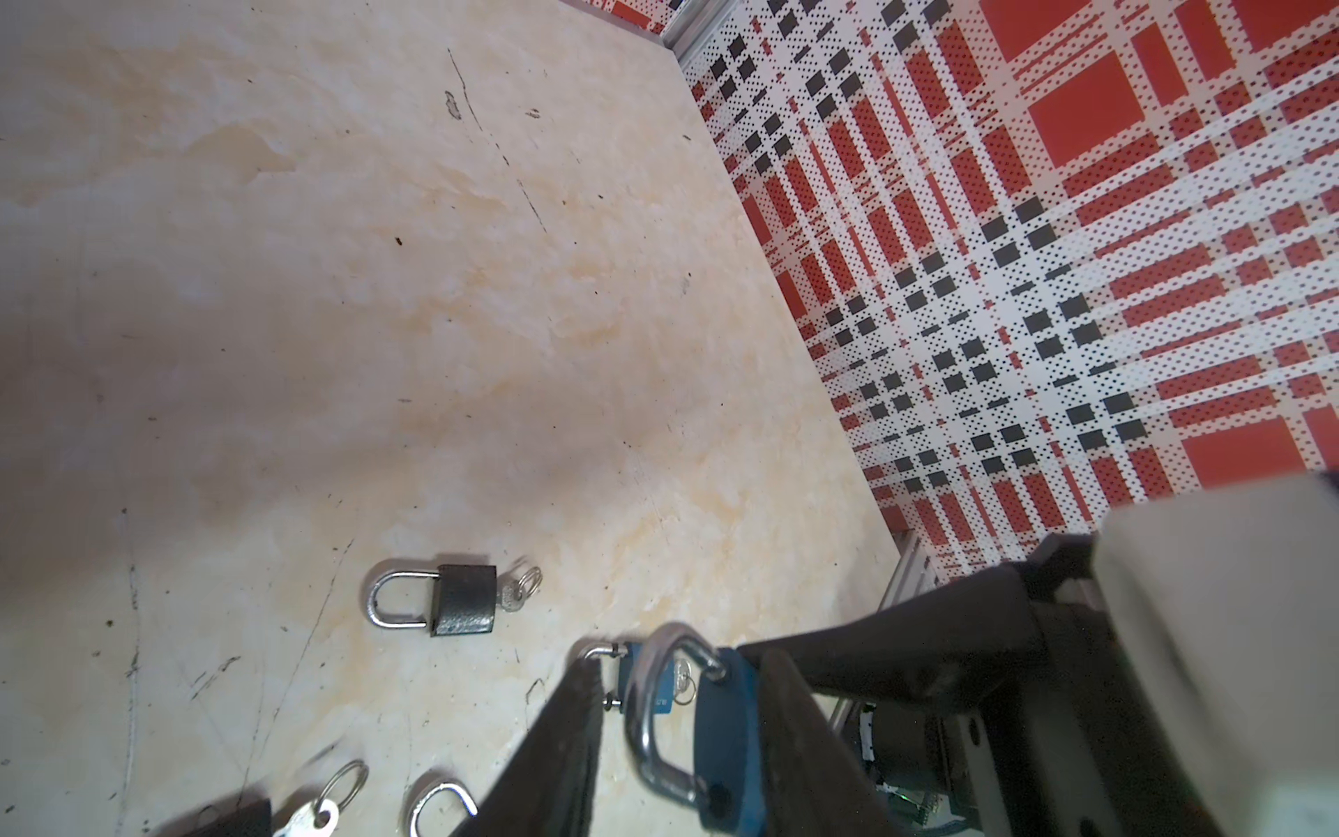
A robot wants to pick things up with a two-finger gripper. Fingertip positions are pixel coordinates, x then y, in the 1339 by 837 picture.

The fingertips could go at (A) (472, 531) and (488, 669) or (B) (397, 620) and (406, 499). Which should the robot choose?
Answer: A

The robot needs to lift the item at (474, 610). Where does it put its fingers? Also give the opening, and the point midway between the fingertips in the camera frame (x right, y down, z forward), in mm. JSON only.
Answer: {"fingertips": [[425, 667], [437, 543]], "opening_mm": 54, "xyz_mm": [-124, 88, 235]}

